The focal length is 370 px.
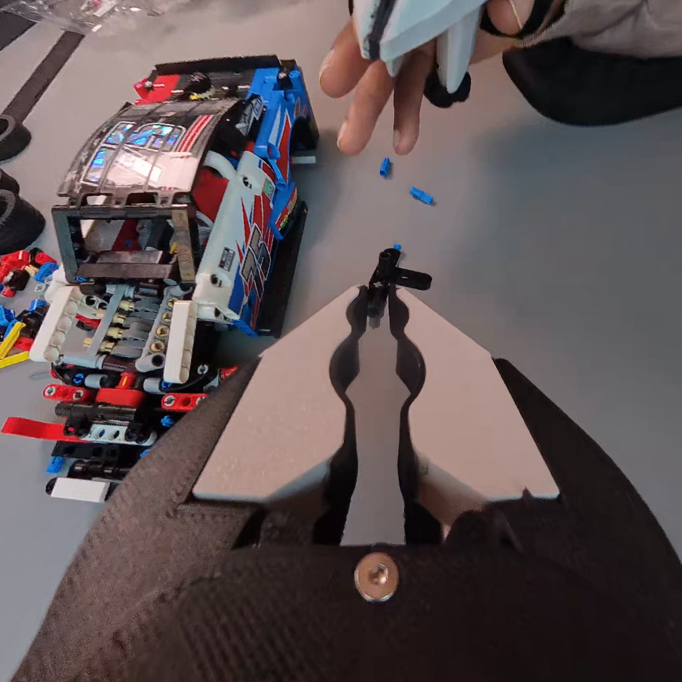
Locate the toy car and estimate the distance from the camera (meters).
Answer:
[187, 227], 0.178 meters

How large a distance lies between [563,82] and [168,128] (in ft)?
0.81

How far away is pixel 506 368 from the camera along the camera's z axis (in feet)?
0.29

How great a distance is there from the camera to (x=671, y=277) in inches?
7.05

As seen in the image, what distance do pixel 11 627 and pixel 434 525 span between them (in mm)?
193

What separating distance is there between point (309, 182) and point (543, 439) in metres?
0.24

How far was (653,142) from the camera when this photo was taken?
212 millimetres

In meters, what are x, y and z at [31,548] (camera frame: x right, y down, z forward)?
(-0.146, 0.099, 0.199)

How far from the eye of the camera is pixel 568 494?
62mm

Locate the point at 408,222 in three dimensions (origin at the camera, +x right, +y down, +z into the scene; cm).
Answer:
(4.5, -7.7, 23.0)

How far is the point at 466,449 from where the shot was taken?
71mm

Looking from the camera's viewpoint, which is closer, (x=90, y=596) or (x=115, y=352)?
(x=90, y=596)

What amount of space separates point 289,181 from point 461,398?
0.636ft

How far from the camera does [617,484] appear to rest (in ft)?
0.20

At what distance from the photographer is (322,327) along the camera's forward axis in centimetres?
10.8

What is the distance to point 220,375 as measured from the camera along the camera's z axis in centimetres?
19.5

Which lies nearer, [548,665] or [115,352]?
[548,665]
